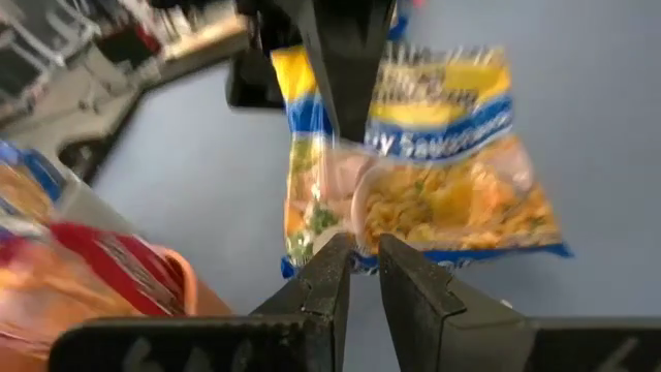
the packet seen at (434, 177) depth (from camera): 138 mm
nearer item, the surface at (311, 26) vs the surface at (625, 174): the surface at (311, 26)
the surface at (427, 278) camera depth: 73 mm
